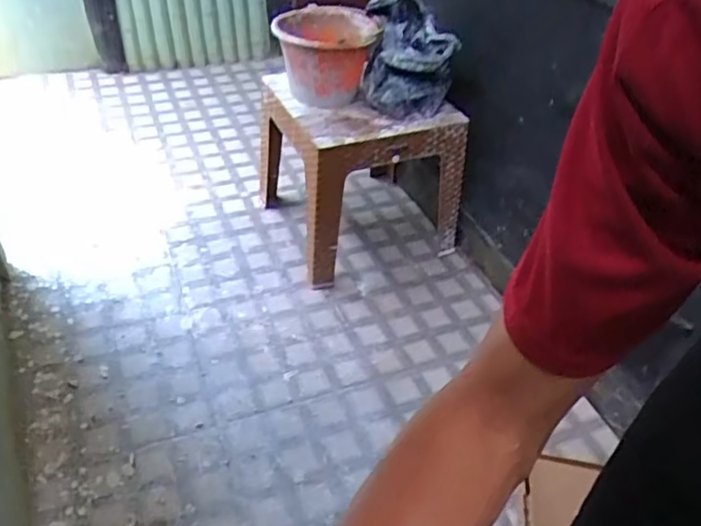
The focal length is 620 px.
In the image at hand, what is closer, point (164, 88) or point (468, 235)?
point (468, 235)

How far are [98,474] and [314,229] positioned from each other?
0.737 m

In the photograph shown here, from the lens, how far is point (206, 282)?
168.2 centimetres

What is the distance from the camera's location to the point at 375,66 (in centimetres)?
151.5

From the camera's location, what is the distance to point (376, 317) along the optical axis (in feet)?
5.464

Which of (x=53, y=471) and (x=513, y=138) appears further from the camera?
(x=513, y=138)

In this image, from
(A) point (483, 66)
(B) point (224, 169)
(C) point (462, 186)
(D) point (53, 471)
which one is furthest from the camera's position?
(B) point (224, 169)

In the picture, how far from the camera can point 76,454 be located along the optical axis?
1283 millimetres

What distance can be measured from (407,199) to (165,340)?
896mm

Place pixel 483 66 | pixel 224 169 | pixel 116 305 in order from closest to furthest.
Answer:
pixel 483 66
pixel 116 305
pixel 224 169

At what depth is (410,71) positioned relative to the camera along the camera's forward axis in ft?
4.976

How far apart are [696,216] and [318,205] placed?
128.9 cm

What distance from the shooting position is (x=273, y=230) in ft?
6.181

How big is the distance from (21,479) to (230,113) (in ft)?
4.616

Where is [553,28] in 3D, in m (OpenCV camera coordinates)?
(0.442, -0.511, 1.341)

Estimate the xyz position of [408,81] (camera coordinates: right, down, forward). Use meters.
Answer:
(0.143, -0.444, 1.511)

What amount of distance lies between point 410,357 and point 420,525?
1251mm

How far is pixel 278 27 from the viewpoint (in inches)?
54.92

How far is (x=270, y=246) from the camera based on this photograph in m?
1.825

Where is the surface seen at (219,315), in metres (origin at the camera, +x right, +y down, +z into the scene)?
(-0.343, 0.137, 1.607)

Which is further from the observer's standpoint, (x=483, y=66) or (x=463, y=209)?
(x=463, y=209)

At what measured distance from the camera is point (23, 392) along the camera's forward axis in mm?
1363

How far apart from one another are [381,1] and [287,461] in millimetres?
1070
